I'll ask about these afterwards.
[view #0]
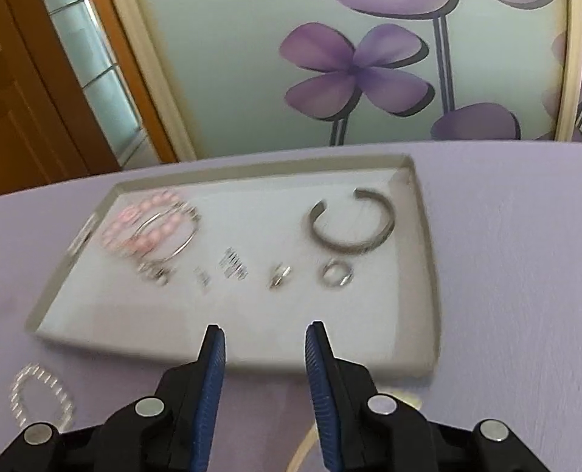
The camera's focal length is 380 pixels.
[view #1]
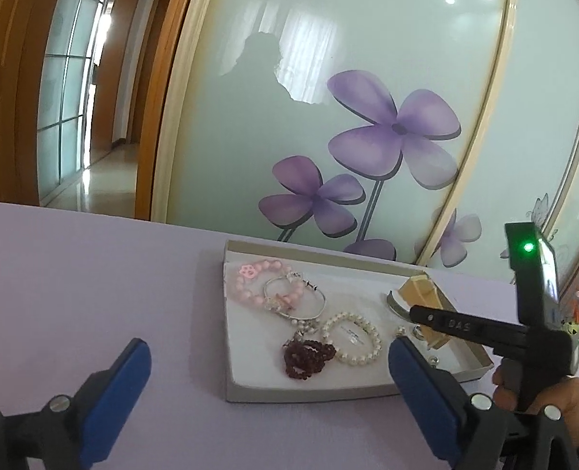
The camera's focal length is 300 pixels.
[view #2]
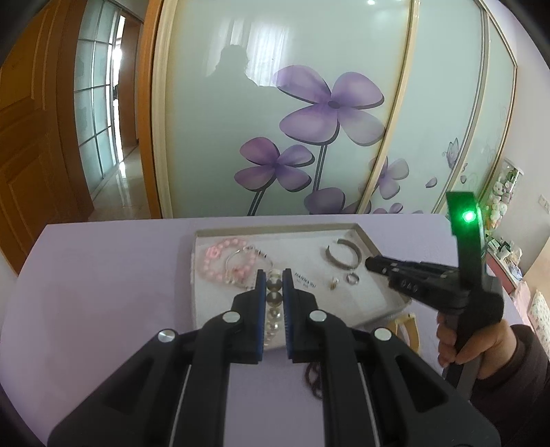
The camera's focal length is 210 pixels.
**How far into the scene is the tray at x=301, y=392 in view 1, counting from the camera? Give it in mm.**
187 millimetres

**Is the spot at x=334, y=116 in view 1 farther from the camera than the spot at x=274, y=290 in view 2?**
yes

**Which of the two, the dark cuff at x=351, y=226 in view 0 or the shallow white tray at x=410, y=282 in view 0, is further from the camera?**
the dark cuff

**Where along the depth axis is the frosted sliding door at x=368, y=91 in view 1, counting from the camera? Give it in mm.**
648 millimetres

